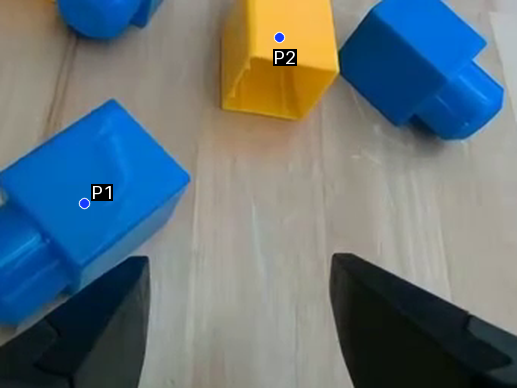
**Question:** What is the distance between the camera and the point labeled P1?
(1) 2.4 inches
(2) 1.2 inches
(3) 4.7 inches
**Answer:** 3

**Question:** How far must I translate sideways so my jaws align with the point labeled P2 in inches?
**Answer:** right: 0.7 inches

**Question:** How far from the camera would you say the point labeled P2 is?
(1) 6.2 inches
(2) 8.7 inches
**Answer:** 1

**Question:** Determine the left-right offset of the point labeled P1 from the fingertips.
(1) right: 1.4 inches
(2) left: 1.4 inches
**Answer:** 2

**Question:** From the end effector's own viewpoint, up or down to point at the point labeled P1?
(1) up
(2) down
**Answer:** 1

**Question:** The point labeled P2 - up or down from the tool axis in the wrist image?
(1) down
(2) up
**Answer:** 2

